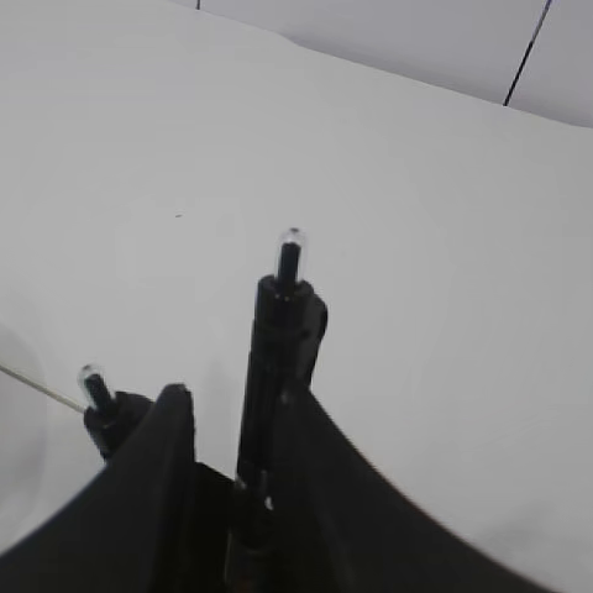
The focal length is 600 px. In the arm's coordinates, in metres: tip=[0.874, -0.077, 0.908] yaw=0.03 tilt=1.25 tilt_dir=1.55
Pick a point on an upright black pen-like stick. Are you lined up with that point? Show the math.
Upright black pen-like stick: at (282, 323)
Where the gripper would land, going straight down: (210, 483)
Error right in the image ≈ 0.007 m
Error up in the image ≈ 0.007 m
Image right, in the arm's axes = (cos(yaw), sin(yaw)) = (cos(0.03), sin(0.03)) = (1.000, 0.030)
Image up, in the arm's axes = (-sin(yaw), cos(yaw)) = (-0.030, 1.000)
Move = error right × image right + error up × image up = 0.007 × (1.000, 0.030) + 0.007 × (-0.030, 1.000) = (0.007, 0.007) m
Goal = tip + move = (0.874, -0.077) + (0.007, 0.007) = (0.881, -0.070) m
Distance to move = √(0.007² + 0.007²) = 0.010 m
Lined up (within 0.02 m)? 0.010 < 0.02, so yes
